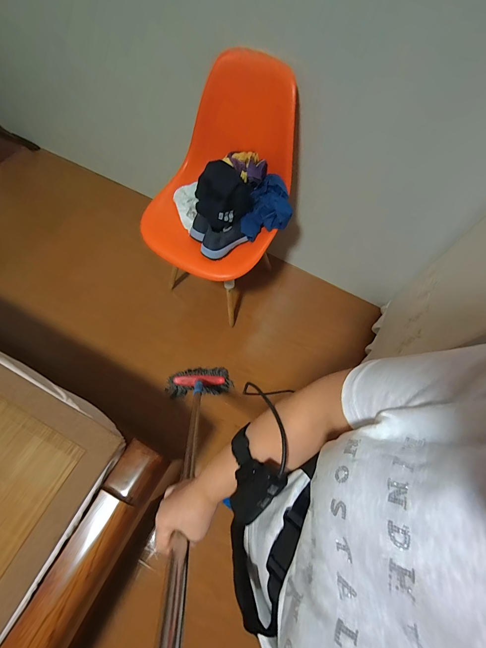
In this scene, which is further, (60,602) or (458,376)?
(60,602)

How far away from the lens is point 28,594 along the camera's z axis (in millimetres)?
581

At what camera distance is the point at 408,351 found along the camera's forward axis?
2.945ft

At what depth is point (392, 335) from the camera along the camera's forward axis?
107.0cm

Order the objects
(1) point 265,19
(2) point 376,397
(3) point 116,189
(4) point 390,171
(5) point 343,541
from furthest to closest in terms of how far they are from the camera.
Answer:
(3) point 116,189 → (4) point 390,171 → (1) point 265,19 → (2) point 376,397 → (5) point 343,541

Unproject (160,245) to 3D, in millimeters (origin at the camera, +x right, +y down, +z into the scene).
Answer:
(-290, -276, 1010)

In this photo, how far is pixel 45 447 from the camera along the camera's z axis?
685mm

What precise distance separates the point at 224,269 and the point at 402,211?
76.5cm

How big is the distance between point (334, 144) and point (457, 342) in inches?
30.35

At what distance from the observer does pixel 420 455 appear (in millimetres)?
191

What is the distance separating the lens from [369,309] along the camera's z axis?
1430 mm

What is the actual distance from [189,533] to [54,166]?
207.9cm

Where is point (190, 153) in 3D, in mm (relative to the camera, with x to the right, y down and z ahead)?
(-190, -620, 1046)

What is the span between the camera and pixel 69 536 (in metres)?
0.636

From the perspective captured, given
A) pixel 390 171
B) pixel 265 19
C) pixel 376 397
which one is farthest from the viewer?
pixel 390 171

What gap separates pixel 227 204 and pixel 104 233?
3.429ft

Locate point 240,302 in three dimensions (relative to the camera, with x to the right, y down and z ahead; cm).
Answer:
(-1.1, -10.4, 138.3)

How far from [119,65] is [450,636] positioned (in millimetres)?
1672

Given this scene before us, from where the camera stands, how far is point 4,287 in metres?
1.492

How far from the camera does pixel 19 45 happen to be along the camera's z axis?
1.177 metres

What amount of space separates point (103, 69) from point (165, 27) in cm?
39.6

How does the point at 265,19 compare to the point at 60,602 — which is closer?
the point at 60,602
